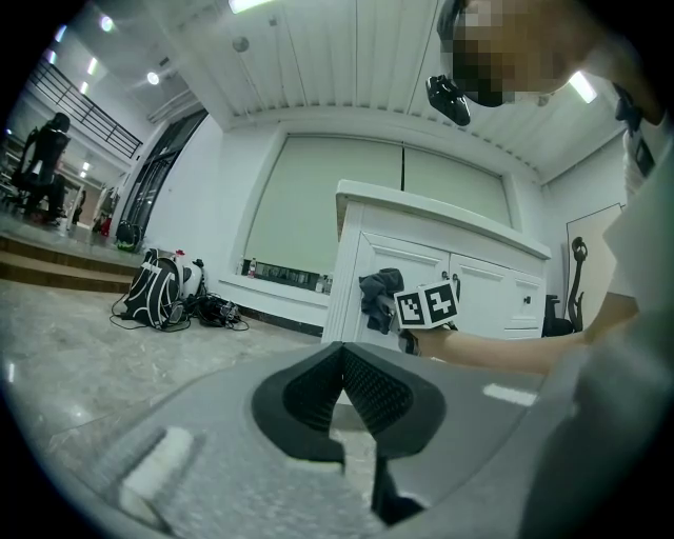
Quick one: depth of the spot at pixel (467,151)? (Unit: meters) Somewhere near 1.551 m.
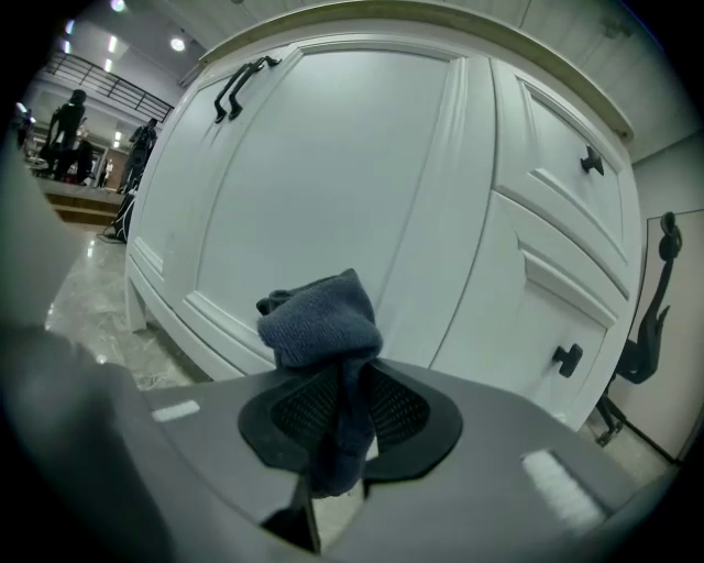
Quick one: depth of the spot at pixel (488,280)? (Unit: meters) Somewhere near 0.097 m.
